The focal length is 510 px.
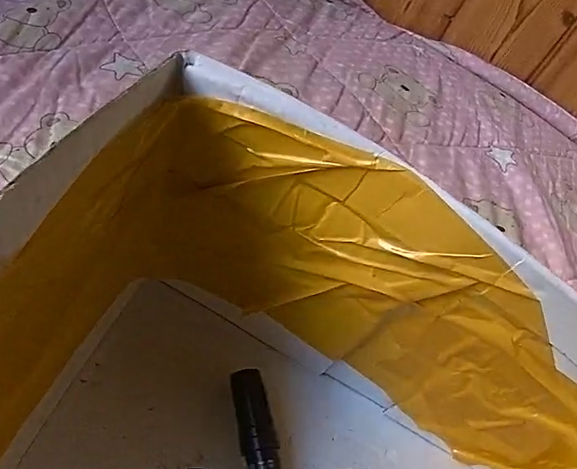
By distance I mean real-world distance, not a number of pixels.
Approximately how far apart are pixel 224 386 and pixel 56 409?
0.07m

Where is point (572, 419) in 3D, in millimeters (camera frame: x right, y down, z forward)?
(109, 64, 164)

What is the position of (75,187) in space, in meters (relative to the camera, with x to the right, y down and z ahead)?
(-0.052, -0.013, 0.119)

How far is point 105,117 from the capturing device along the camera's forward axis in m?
0.12

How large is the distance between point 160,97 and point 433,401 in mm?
156

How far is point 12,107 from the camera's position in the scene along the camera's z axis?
0.26 m

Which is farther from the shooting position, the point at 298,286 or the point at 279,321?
the point at 279,321

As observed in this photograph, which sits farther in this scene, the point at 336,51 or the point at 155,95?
the point at 336,51

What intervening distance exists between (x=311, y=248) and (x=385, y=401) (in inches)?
3.72

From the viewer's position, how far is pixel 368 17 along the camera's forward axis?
445 millimetres

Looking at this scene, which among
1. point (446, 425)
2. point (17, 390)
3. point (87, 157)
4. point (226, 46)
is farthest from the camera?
point (226, 46)

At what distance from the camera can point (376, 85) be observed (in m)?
0.37

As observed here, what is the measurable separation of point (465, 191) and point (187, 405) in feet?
0.79

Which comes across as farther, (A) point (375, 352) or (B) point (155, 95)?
(A) point (375, 352)

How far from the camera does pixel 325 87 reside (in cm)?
34.9

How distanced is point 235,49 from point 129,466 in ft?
0.91

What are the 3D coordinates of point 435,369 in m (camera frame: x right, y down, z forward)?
(0.057, 0.050, 0.186)

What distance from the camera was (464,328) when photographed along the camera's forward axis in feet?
0.53

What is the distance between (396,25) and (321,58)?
0.473 ft

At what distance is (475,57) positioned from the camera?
0.45 m

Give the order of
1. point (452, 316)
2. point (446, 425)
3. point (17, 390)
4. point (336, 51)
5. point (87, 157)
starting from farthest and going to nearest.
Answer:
point (336, 51) > point (446, 425) > point (452, 316) > point (17, 390) > point (87, 157)

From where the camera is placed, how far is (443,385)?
188mm

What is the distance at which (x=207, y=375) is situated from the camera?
0.670 ft
